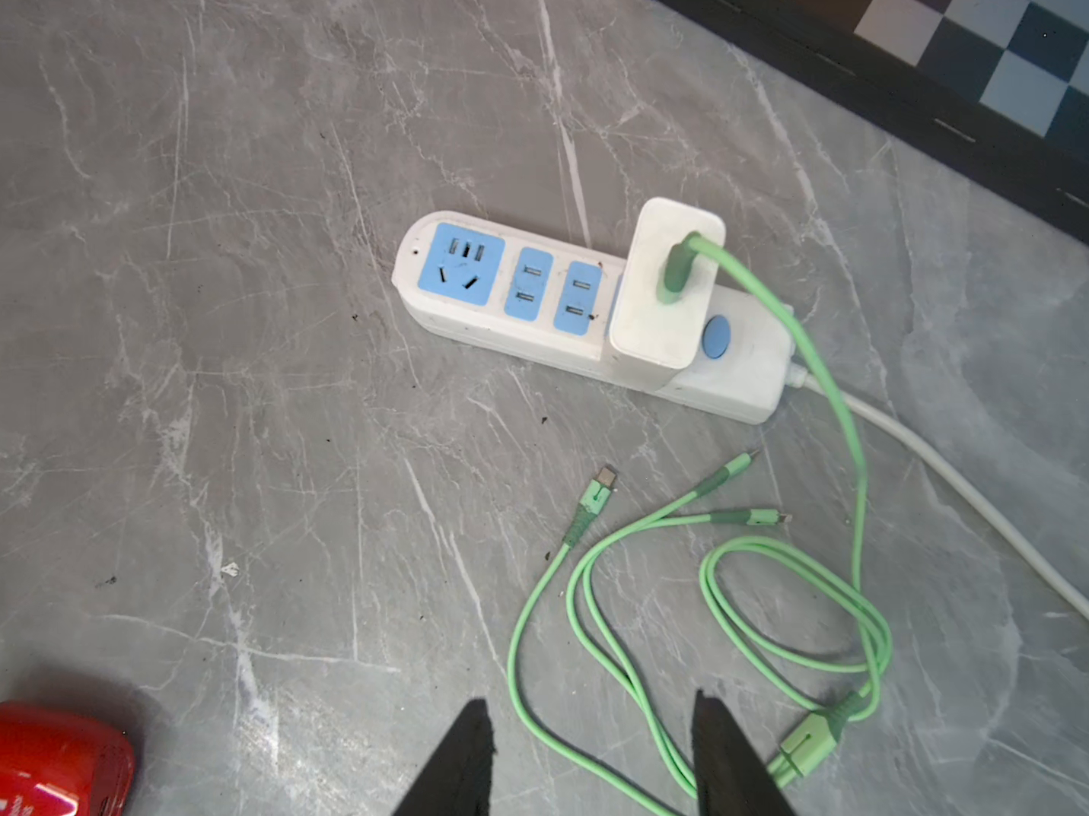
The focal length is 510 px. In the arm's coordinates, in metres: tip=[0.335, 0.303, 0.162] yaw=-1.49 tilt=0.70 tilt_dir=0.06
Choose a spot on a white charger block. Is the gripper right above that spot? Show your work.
White charger block: pixel (651, 329)
Going straight down, the gripper lands at: (588, 633)
Error right in the image ≈ 0.020 m
Error up in the image ≈ 0.104 m
Image right, in the arm's axes = (cos(yaw), sin(yaw)) = (cos(-1.49), sin(-1.49)) = (0.081, -0.997)
Image up, in the arm's axes = (-sin(yaw), cos(yaw)) = (0.997, 0.081)
Move = error right × image right + error up × image up = 0.020 × (0.081, -0.997) + 0.104 × (0.997, 0.081) = (0.105, -0.012) m
New position = tip + move = (0.335, 0.303) + (0.105, -0.012) = (0.440, 0.291) m
Length of the move = √(0.105² + (-0.012)²) = 0.106 m
Lined up (within 0.02 m)? 0.106 ≥ 0.02, so no
